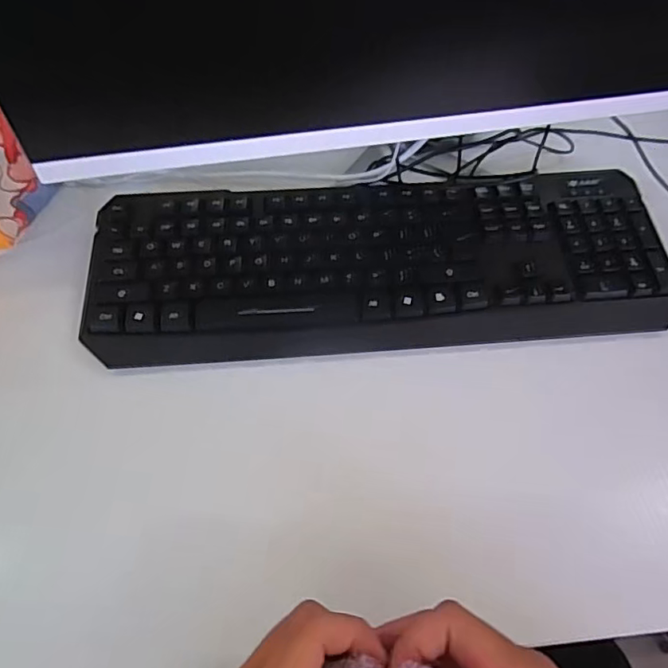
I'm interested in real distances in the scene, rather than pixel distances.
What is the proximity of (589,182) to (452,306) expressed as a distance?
179mm

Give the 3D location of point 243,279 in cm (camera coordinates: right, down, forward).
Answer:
(-6.6, -4.0, 40.0)

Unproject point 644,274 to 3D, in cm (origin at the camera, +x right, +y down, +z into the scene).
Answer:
(23.1, -4.5, 39.8)

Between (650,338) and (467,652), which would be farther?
(650,338)

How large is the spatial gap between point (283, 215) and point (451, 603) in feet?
0.987

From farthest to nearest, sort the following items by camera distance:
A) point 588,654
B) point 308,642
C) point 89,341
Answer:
point 588,654, point 89,341, point 308,642

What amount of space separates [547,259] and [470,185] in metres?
0.090

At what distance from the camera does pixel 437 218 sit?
16.79 inches

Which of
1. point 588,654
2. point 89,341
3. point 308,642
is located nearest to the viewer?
point 308,642

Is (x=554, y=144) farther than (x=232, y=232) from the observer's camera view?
Yes

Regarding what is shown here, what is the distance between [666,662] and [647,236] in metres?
1.017

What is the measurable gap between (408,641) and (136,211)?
0.358 meters

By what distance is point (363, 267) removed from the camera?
404 millimetres

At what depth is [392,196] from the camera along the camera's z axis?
0.438 metres

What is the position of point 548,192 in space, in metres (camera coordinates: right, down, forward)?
(0.177, -0.117, 0.444)

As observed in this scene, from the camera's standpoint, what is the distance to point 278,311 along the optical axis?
0.391 m

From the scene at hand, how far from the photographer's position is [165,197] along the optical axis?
1.437 ft

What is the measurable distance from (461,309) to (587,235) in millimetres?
123

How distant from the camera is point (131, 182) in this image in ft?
1.613

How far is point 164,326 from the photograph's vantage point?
1.249 ft

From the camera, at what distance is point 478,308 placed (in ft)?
1.287

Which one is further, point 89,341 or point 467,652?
point 89,341

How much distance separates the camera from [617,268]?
1.317ft
